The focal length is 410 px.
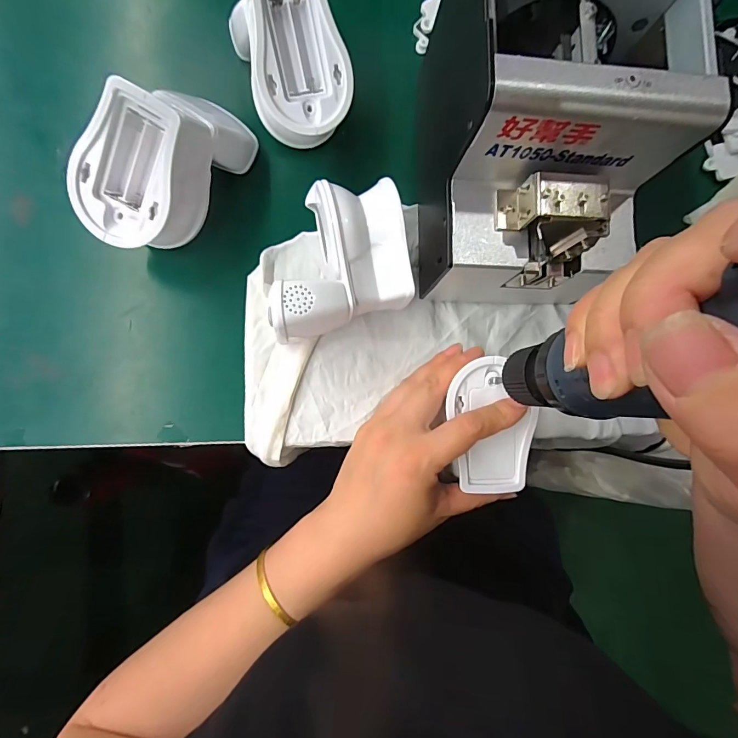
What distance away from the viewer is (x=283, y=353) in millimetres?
309

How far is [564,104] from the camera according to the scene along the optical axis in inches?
7.87

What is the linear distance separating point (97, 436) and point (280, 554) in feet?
1.000

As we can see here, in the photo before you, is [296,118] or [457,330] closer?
[296,118]

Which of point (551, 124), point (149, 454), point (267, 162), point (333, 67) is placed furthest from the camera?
point (149, 454)

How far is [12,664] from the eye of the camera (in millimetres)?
569

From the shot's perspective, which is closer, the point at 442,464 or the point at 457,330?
the point at 442,464

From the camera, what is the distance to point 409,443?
0.257m

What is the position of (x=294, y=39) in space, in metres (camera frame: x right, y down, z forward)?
(-0.049, -0.217, 0.272)

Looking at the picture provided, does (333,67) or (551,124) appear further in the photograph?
(333,67)

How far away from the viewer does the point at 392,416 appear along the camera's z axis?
277mm

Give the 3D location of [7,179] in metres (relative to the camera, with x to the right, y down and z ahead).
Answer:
(-0.304, -0.160, 0.349)

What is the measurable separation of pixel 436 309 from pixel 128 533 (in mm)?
710

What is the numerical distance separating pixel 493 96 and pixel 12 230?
39.5cm

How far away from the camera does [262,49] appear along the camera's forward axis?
10.24 inches

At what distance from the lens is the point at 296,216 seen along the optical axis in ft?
1.177

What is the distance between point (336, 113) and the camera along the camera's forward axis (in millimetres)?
285

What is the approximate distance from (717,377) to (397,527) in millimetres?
204

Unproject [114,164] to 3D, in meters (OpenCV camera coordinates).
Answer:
(-0.157, -0.126, 0.256)

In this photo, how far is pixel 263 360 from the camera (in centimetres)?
30.6

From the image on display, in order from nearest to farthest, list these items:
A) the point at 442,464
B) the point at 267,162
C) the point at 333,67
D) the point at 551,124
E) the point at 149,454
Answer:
the point at 551,124 < the point at 442,464 < the point at 333,67 < the point at 267,162 < the point at 149,454

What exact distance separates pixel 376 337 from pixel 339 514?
134 mm

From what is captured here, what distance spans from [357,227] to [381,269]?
0.103 ft
